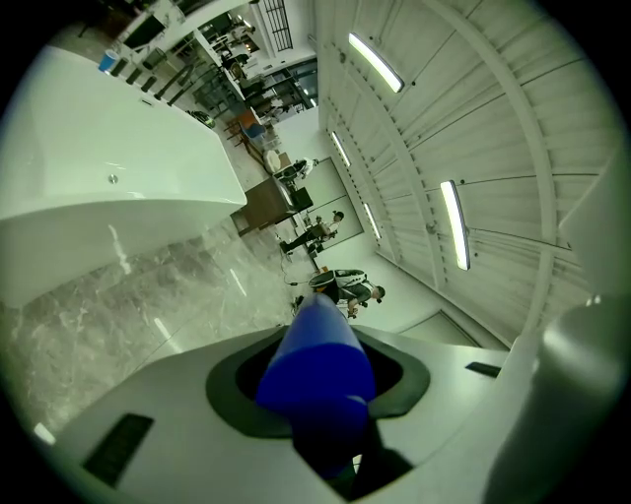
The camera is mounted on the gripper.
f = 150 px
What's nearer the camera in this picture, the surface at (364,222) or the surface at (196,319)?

The surface at (196,319)

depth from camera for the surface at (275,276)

236 cm

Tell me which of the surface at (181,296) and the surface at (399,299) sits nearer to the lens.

The surface at (181,296)

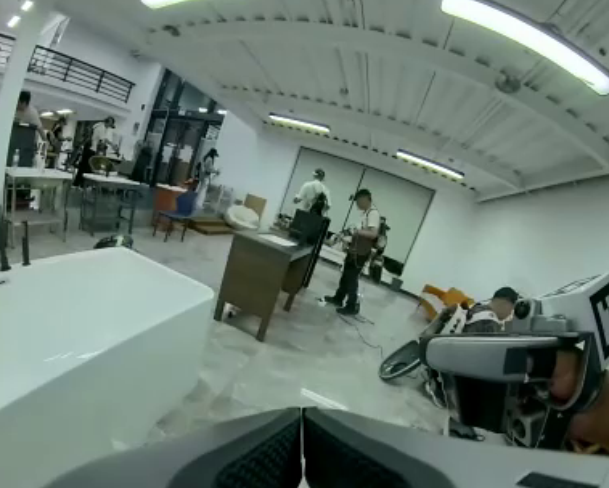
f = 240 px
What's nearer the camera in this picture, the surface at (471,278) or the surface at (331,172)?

The surface at (471,278)

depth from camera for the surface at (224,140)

547 cm

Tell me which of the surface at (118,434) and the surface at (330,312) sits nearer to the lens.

The surface at (118,434)

